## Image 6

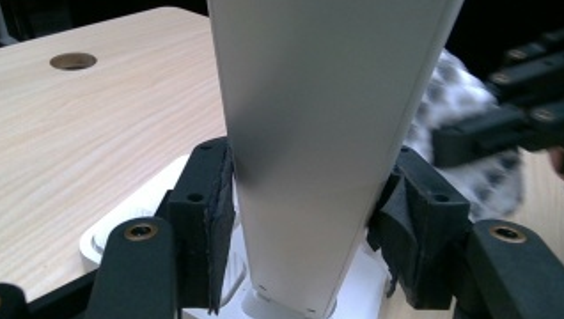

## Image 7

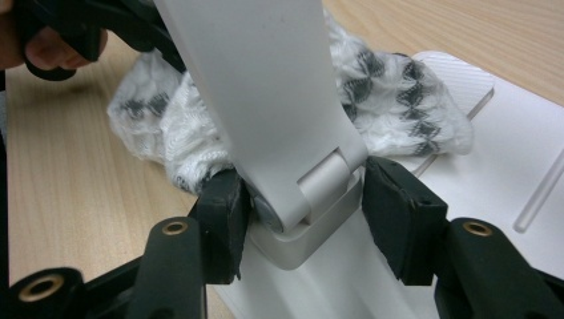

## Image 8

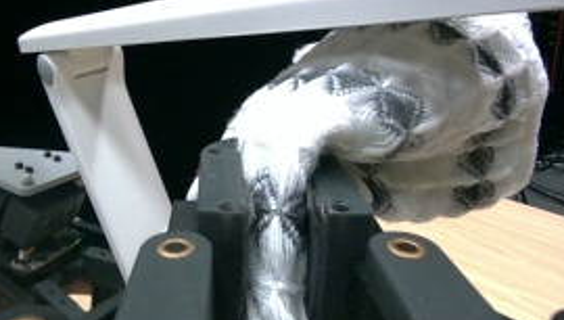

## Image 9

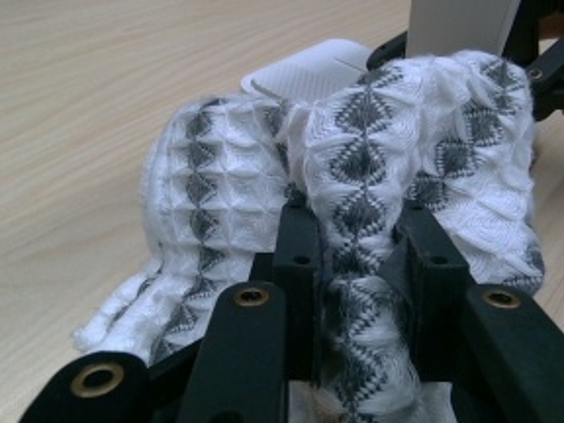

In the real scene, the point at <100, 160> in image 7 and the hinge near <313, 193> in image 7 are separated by 127 millimeters, point to point.
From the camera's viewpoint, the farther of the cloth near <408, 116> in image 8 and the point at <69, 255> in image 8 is the point at <69, 255> in image 8.
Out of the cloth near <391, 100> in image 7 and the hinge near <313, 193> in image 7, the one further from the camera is the cloth.
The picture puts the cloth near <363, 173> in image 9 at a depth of 89 millimeters.
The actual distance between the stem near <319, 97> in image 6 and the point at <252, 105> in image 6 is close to 15 millimeters.
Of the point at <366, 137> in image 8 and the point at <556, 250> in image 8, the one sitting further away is the point at <556, 250> in image 8.
